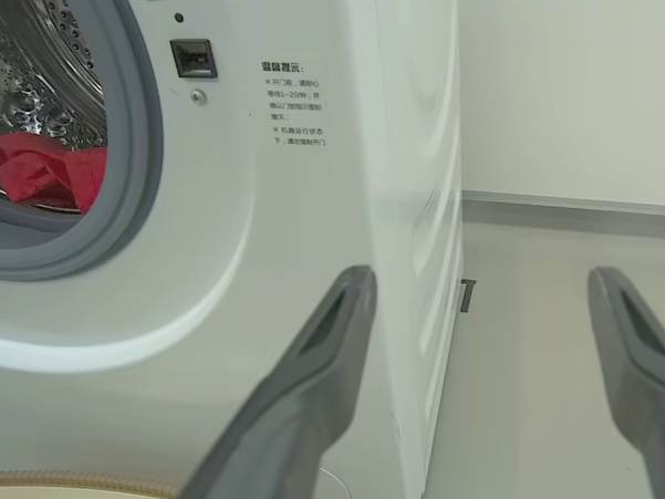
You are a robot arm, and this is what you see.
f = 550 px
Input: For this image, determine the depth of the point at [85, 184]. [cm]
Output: 45 cm.
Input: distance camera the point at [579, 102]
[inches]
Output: 30 in.
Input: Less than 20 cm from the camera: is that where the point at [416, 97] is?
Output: No.
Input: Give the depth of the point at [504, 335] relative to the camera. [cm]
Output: 72 cm.
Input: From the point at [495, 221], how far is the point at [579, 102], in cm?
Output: 27 cm.
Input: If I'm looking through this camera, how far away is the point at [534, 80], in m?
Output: 0.77 m.
